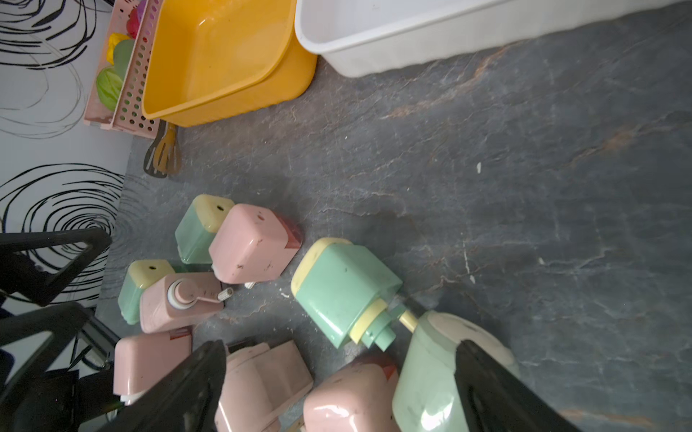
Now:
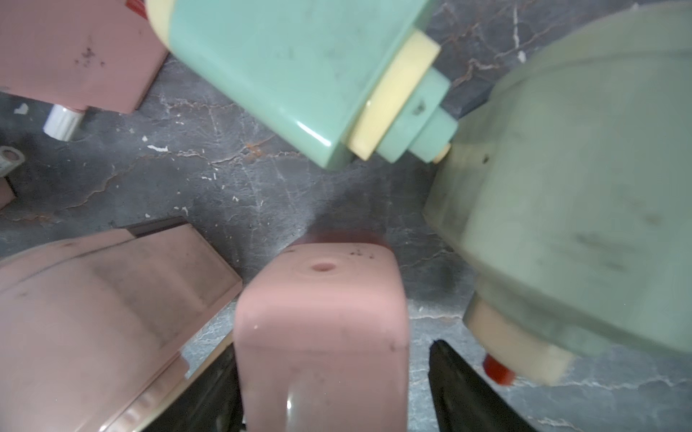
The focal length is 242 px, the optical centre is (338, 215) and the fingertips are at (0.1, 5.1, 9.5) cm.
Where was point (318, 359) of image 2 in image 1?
out of view
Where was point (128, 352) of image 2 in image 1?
[261, 408]
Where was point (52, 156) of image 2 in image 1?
[242, 291]
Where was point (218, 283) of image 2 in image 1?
[300, 381]
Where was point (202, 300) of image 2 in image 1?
[291, 389]
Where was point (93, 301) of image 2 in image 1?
[254, 380]
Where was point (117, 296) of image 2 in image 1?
[261, 379]
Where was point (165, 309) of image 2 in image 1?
[276, 390]
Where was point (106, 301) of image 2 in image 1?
[257, 381]
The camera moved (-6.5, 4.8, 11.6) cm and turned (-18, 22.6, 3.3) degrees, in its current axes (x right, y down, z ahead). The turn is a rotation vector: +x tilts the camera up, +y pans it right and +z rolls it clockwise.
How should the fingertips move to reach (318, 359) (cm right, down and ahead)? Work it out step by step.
Match in image 1: out of view, so can't triangulate
Estimated depth ≈ 6.6 cm
Right of the camera ≈ -0.5 cm
Down from the camera ≈ 3.7 cm
Offset = (right, down, depth) - fingertips = (-0.5, 3.7, 6.6) - (0.1, 5.1, 9.5) = (-0.6, -1.4, -2.9) cm
If I closed now, would that point be between the fingertips? no
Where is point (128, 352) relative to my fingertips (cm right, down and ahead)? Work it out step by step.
Match in image 1: (261, 408)
Lens distortion: small, but non-square pixels can throw off triangulation
Estimated depth ≈ 8.4 cm
Right of the camera ≈ -7.4 cm
Down from the camera ≈ 4.5 cm
Offset = (right, down, depth) - fingertips = (-7.4, 4.5, 8.4) - (0.1, 5.1, 9.5) = (-7.5, -0.6, -1.1) cm
If I closed now, would that point be between the fingertips? no
